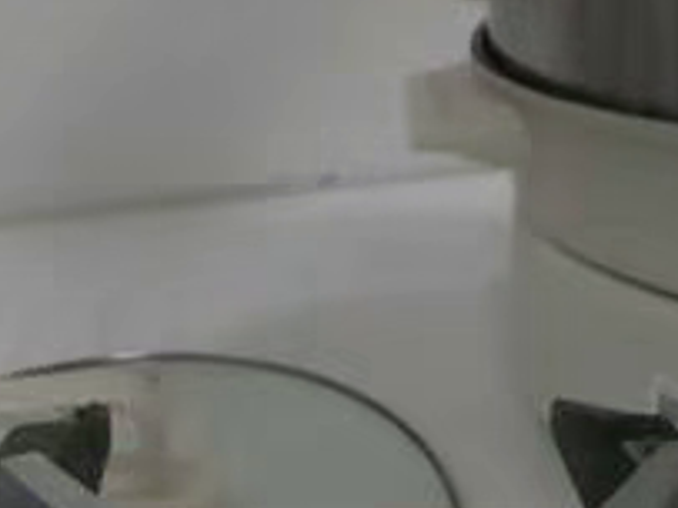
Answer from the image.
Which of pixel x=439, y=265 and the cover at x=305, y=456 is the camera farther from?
pixel x=439, y=265
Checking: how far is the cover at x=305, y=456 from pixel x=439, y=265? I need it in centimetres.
around 18.9 centimeters
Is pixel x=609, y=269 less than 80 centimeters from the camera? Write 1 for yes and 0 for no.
1
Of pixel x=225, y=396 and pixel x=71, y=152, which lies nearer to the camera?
pixel x=225, y=396
